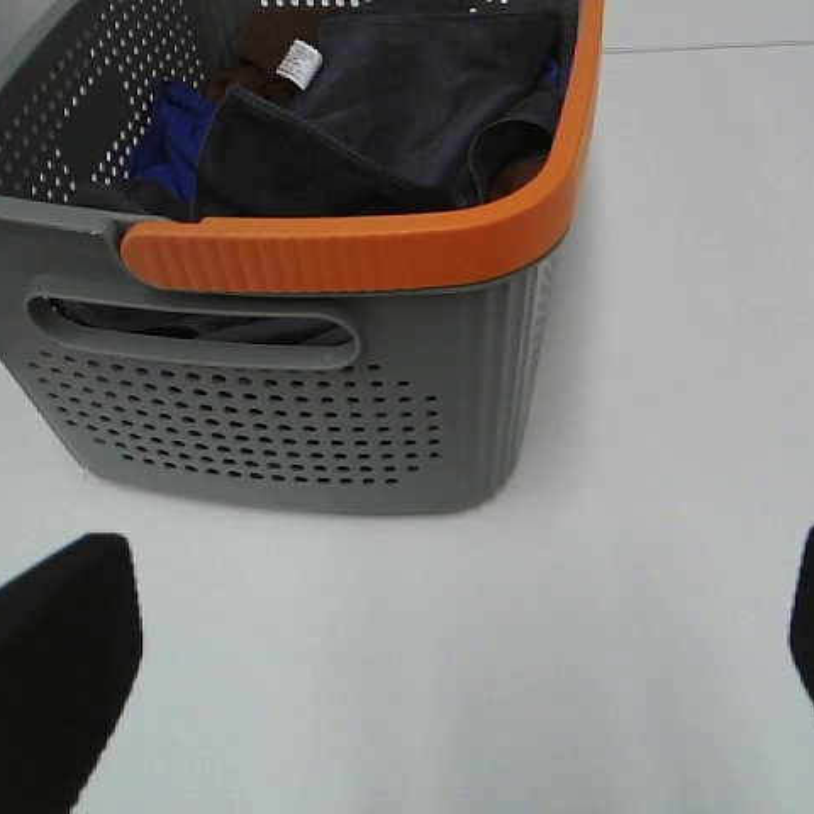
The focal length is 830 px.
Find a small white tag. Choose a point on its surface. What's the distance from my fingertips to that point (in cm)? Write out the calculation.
Where the fingertips would meet: pixel (465, 589), depth: about 12.1 cm
Small white tag: pixel (297, 65), depth: about 53.0 cm
Ahead = object depth - fingertip depth = 53.0 - 12.1 = 40.9 cm
Right of the fingertips: about -10.6 cm
Down from the fingertips: about -22.4 cm
Distance = sqrt(ahead^2 + right^2 + down^2) = sqrt(40.9^2 + (-10.6)^2 + (-22.4)^2) = 47.8 cm
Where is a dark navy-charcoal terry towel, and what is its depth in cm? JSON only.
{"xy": [411, 111], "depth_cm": 51.7}
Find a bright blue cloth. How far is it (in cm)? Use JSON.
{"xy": [173, 138], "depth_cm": 50.3}
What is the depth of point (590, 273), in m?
0.521
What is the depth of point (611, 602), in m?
0.379
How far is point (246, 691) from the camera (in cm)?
35.5
